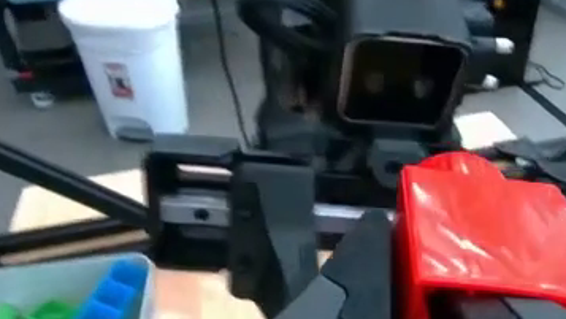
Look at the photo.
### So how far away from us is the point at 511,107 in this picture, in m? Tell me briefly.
Roughly 2.42 m from the viewpoint.

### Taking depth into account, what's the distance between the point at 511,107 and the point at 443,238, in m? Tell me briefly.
2.60 m

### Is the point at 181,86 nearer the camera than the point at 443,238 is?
no

